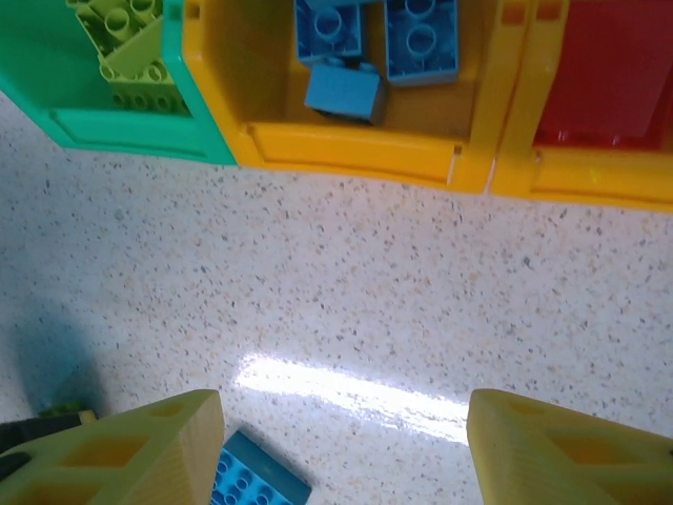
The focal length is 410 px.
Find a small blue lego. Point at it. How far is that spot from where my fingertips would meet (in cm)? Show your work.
Where the fingertips would meet: pixel (344, 409), depth ~ 9.3 cm
Small blue lego: pixel (342, 94), depth ~ 18.4 cm
Ahead = object depth - fingertip depth = 18.4 - 9.3 = 9.1 cm
Right of the fingertips ~ 0.0 cm
Down from the fingertips ~ -10.7 cm
Distance = sqrt(ahead**2 + right**2 + down**2) = sqrt(9.1**2 + 0.0**2 + (-10.7)**2) = 14.0 cm
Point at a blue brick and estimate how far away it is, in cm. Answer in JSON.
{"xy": [332, 31], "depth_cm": 19.4}
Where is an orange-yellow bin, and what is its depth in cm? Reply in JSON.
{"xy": [437, 137], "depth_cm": 17.0}
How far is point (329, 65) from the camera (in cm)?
18.8
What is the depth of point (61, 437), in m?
0.069
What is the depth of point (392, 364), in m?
0.237
